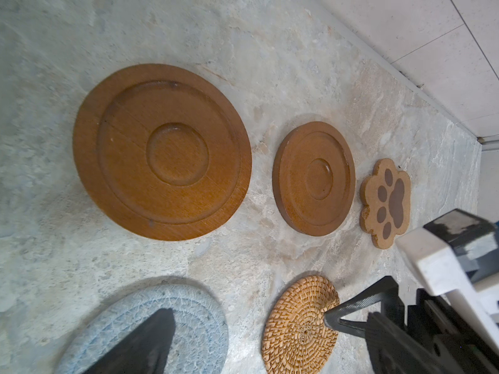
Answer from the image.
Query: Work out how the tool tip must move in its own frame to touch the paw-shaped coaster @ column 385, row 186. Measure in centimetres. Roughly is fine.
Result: Measured from the fingertips in the gripper's frame, the paw-shaped coaster @ column 385, row 186 lies 16 cm right, 3 cm down and 21 cm forward.
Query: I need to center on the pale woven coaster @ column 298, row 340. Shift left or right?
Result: Aligning the TCP with the pale woven coaster @ column 298, row 340 requires a shift to the right.
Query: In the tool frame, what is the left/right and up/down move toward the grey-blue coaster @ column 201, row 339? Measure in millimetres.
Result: To center the grey-blue coaster @ column 201, row 339 on the tool axis, the gripper moves 53 mm left and 75 mm down.
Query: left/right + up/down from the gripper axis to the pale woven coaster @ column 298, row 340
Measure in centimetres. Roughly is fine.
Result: The alignment correction needed for the pale woven coaster @ column 298, row 340 in gripper coordinates is 3 cm right and 13 cm down.
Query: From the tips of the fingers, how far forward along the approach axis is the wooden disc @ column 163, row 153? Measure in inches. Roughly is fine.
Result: The along-axis distance from the fingertips to the wooden disc @ column 163, row 153 works out to 3 in.
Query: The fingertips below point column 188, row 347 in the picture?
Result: No.
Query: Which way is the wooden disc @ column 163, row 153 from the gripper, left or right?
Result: To bring the tool in line with the wooden disc @ column 163, row 153, nudge it left.
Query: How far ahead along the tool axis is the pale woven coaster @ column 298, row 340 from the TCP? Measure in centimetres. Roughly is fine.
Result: The remaining forward travel before the fingers are even with the pale woven coaster @ column 298, row 340 is 7 cm.
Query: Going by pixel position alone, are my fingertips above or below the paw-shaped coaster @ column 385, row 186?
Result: In the image, the fingertips are below the paw-shaped coaster @ column 385, row 186.
